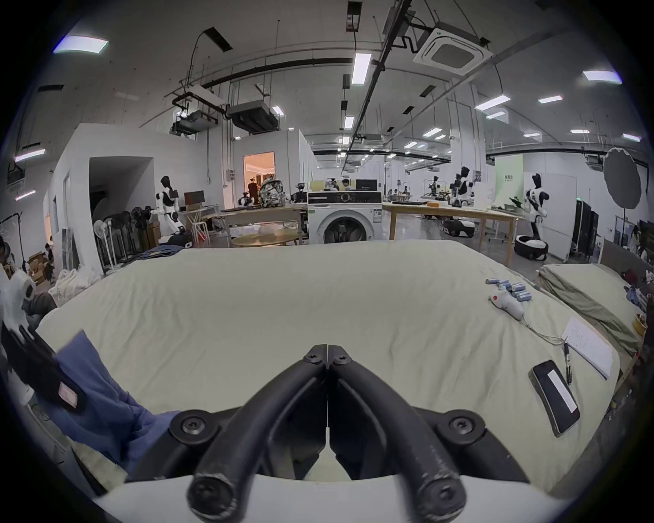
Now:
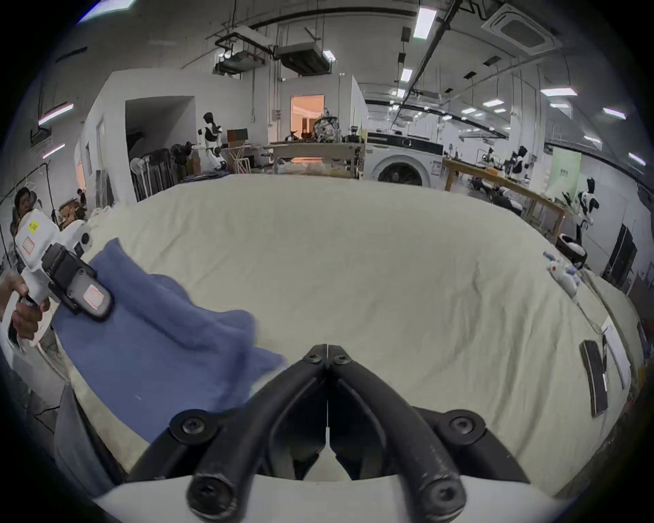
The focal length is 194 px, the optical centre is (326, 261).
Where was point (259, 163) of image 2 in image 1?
[216, 224]
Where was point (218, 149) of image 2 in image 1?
[176, 214]
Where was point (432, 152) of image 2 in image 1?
[371, 201]
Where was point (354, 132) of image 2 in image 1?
[301, 189]
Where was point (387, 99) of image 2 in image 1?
[334, 148]
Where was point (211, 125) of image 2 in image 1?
[168, 189]
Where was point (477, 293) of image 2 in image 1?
[393, 360]
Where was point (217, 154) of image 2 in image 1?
[175, 219]
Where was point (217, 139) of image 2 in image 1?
[174, 204]
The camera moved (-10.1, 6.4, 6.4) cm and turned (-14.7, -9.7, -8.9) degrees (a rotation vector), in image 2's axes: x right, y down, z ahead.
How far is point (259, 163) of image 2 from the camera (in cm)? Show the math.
Same point in image 1: (216, 224)
Lens distortion: too large to triangulate
Estimated depth ≈ 512.7 cm
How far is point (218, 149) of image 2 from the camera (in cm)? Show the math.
Same point in image 1: (176, 214)
Lens distortion: too large to triangulate
Estimated depth ≈ 302.7 cm
